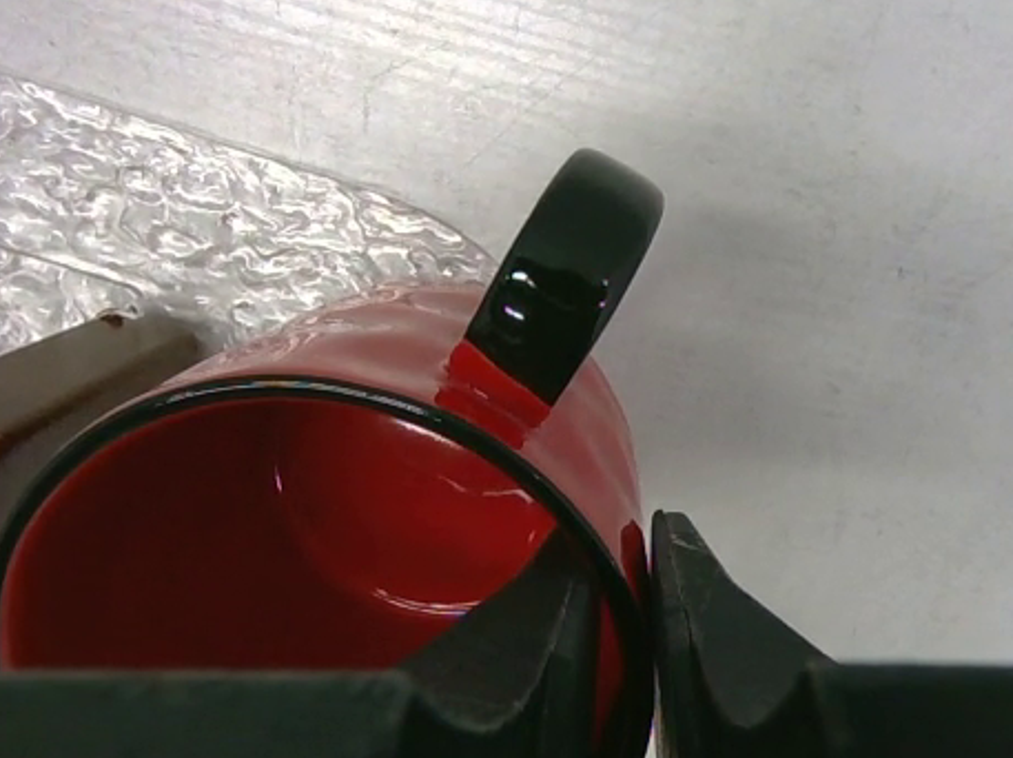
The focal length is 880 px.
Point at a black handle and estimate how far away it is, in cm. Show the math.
Position in the image: (559, 284)
Opposite edges: (508, 373), (626, 167)
Apparent size = sqrt((626 - 508)^2 + (373 - 167)^2) = 237 px
True size ≈ 3.0 cm
Distance from the camera = focal length * true size / apparent size = 880 * 3.0 / 237 = 11.1 cm
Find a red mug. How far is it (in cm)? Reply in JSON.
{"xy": [307, 502], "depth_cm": 18.6}
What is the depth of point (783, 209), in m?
0.208
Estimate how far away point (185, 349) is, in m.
0.201
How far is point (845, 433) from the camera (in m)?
0.226
